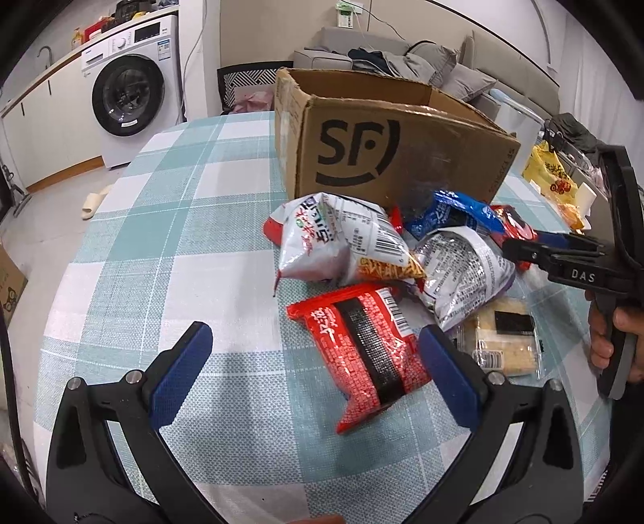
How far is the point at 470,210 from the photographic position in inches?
5.99

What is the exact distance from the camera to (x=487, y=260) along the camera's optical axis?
123 mm

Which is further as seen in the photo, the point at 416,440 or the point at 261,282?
the point at 261,282

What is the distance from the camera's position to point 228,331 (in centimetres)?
14.0

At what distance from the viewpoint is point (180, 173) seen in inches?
10.15

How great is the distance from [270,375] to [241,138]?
1.048 ft

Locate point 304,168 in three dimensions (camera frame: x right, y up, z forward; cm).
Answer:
(-0.7, 5.5, 15.5)

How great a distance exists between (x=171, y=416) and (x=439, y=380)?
0.101m

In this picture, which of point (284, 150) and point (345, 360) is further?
point (284, 150)

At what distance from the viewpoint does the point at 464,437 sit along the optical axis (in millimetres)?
98

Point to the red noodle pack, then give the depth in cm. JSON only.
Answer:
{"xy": [362, 351], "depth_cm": 11.5}

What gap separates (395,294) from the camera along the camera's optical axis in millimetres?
154

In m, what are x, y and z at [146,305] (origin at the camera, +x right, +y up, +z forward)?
(-0.120, -0.037, 0.144)

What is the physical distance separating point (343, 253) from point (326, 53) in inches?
54.20

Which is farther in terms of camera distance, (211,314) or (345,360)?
(211,314)

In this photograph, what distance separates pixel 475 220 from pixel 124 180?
1.297 feet

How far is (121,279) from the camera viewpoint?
15.6cm

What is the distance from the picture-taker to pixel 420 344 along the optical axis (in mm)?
105
